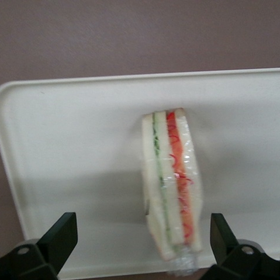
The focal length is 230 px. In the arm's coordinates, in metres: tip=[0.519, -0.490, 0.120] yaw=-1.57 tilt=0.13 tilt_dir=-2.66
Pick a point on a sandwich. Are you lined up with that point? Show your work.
Sandwich: pixel (171, 186)
Going straight down, the gripper lands at: (145, 188)
Gap right in the image ≈ 0.023 m
Gap up in the image ≈ 0.003 m
Image right, in the arm's axes = (cos(yaw), sin(yaw)) = (cos(-1.57), sin(-1.57)) = (0.001, -1.000)
Image up, in the arm's axes = (-sin(yaw), cos(yaw)) = (1.000, 0.001)
Move = gap right * image right + gap up * image up = 0.023 * (0.001, -1.000) + 0.003 * (1.000, 0.001) = (0.003, -0.023) m
Target = tip + move = (0.519, -0.490) + (0.003, -0.023) = (0.522, -0.513) m
Length of the move = sqrt(0.003^2 + (-0.023)^2) = 0.023 m
Lined up (within 0.02 m)? 0.023 >= 0.02, so no
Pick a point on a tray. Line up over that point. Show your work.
Tray: pixel (61, 152)
Going straight down, the gripper lands at: (145, 188)
Gap right in the image ≈ -0.098 m
Gap up in the image ≈ 0.014 m
Image right, in the arm's axes = (cos(yaw), sin(yaw)) = (cos(-1.57), sin(-1.57)) = (0.001, -1.000)
Image up, in the arm's axes = (-sin(yaw), cos(yaw)) = (1.000, 0.001)
Move = gap right * image right + gap up * image up = -0.098 * (0.001, -1.000) + 0.014 * (1.000, 0.001) = (0.014, 0.098) m
Target = tip + move = (0.519, -0.490) + (0.014, 0.098) = (0.533, -0.392) m
Length of the move = sqrt(0.014^2 + 0.098^2) = 0.099 m
Lined up before moving (within 0.02 m)? 0.099 >= 0.02, so no
